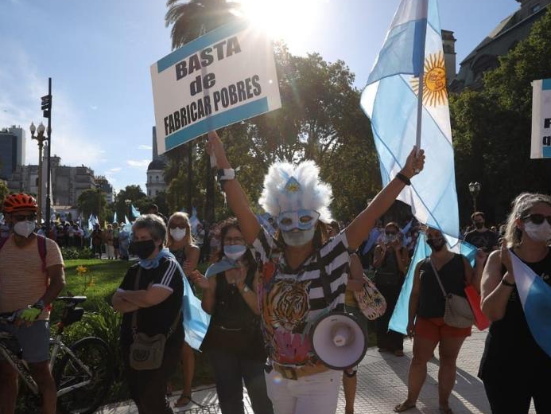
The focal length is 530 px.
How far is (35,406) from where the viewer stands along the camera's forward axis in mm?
5038

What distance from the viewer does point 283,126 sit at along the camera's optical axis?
98.7ft

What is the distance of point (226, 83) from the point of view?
406 centimetres

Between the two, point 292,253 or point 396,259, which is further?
point 396,259

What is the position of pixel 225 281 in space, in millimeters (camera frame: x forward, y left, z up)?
(3949, 376, -559)

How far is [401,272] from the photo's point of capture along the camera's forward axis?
7.69m

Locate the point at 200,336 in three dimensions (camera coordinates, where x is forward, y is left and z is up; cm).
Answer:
(460, 65, -113)

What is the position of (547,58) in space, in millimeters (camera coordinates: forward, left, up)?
(28805, -14822, 8078)

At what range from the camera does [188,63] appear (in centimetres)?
428

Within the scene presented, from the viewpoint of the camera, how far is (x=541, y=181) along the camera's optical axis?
3114cm

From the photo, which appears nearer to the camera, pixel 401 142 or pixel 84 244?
pixel 401 142

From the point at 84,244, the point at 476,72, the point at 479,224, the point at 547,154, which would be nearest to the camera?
the point at 547,154

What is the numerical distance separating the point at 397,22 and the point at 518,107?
98.4 feet

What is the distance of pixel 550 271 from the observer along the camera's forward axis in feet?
9.52

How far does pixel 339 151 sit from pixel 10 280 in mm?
28070

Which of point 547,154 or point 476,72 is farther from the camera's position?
point 476,72

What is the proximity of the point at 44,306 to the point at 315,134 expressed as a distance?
28.1m

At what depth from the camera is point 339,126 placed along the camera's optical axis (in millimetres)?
30690

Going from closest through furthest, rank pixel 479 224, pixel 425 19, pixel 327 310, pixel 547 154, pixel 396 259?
pixel 327 310 → pixel 425 19 → pixel 547 154 → pixel 396 259 → pixel 479 224

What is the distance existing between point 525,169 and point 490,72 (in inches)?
311

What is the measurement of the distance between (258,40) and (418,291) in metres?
2.95

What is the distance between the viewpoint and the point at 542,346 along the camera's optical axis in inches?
107

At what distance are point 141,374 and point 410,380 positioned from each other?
2700 mm
